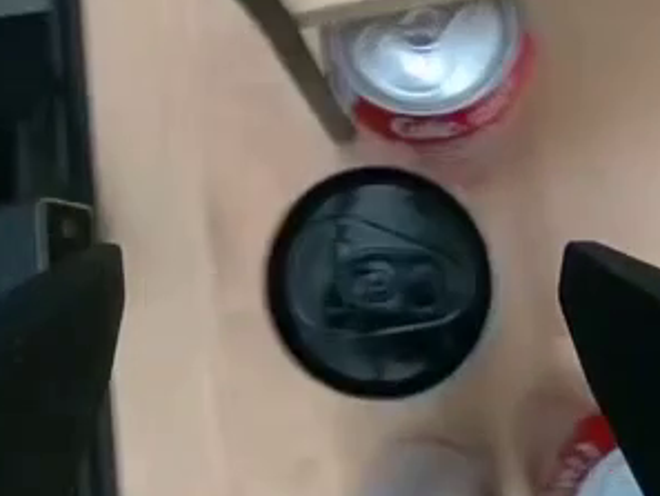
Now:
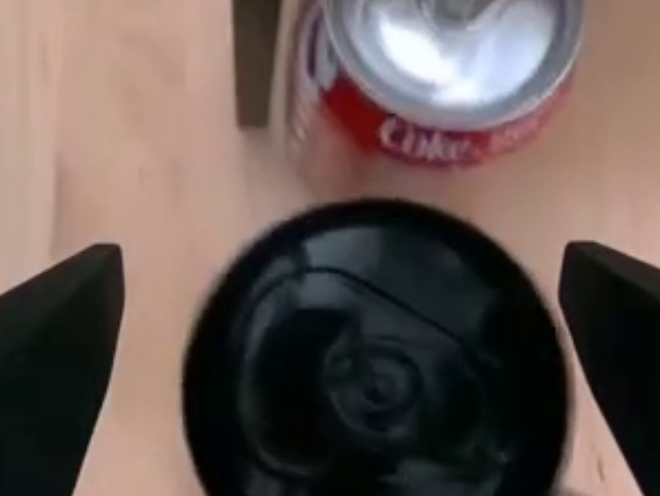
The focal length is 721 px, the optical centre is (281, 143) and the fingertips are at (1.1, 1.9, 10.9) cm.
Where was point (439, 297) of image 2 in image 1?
[404, 220]
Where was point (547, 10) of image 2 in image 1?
[494, 18]
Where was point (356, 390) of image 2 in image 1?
[360, 281]
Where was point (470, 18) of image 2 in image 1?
[436, 37]
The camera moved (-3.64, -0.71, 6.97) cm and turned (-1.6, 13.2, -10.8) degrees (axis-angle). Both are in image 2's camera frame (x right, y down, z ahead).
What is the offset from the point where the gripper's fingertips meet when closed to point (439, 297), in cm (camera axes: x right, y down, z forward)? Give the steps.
Same point in image 1: (404, 220)
Lens distortion: small
Without the rotation = (404, 220) rotated by (1.6, -13.2, 10.8) degrees = (223, 205)
Shift in x = 223 - 439 = -216 px
Pixels from centre = 223 - 281 = -58 px
Depth = (focal length * move right - pixels from centre * move ahead) / shift = (721 * (-3.64) - (-58) * 6.97) / (-216) = (-2624.44 - (-404.26)) / (-216) = -2220.18 / (-216) = 10.3 cm
Right of the camera = (x - centre x) * depth / focal length = (439 - 281) * 10.3 / 721 = 2.3 cm
Down from the camera = (y - centre y) * depth / focal length = (297 - 143) * 10.3 / 721 = 2.2 cm
From the fingertips = (right, down, depth) - fingertips = (2.3, 2.2, 10.3) - (1.1, 1.9, 10.9) = (1.2, 0.3, -0.6) cm
Would the fingertips close on that exact spot? yes
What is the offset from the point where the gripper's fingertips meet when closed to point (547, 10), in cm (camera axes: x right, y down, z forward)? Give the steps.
Same point in image 1: (494, 18)
Lens distortion: small
Without the rotation = (494, 18) rotated by (1.6, -13.2, 10.8) degrees = (344, 28)
Shift in x = 344 - 547 = -203 px
Pixels from centre = 344 - 281 = 63 px
Depth = (focal length * move right - pixels from centre * move ahead) / shift = (721 * (-3.64) - 63 * 6.97) / (-203) = (-2624.44 - 439.11) / (-203) = -3063.55 / (-203) = 15.1 cm
Right of the camera = (x - centre x) * depth / focal length = (547 - 281) * 15.1 / 721 = 5.6 cm
Down from the camera = (y - centre y) * depth / focal length = (10 - 143) * 15.1 / 721 = -2.8 cm
From the fingertips = (right, down, depth) - fingertips = (5.6, -2.8, 15.1) - (1.1, 1.9, 10.9) = (4.5, -4.7, 4.2) cm
Would the fingertips close on that exact spot? no
